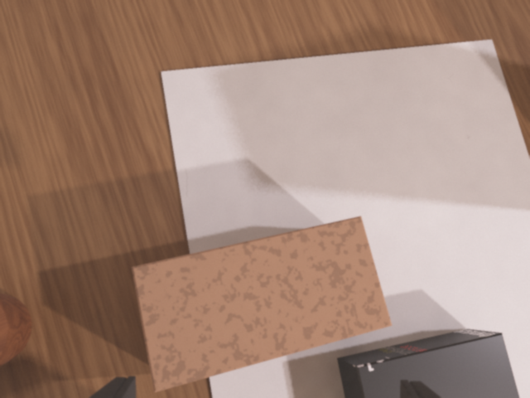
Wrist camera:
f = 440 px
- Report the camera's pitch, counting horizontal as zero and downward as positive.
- 75 deg
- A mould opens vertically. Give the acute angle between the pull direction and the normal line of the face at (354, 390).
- 90 deg
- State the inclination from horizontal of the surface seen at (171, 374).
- 0 deg
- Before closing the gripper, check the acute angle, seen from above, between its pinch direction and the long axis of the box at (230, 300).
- 14 deg
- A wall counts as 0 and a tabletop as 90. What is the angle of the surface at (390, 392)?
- 90 deg
